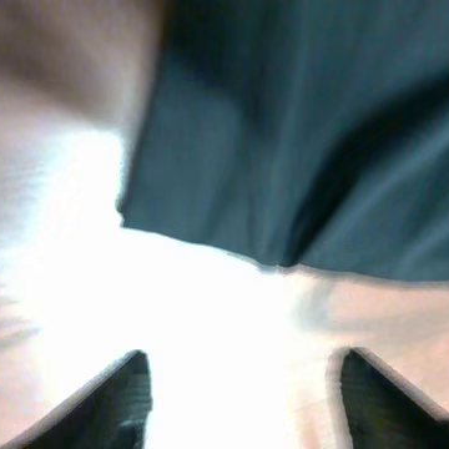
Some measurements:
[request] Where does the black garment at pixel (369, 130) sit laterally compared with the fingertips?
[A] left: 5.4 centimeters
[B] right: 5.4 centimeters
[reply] B
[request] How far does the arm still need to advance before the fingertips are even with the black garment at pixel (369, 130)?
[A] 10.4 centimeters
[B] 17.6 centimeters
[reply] A
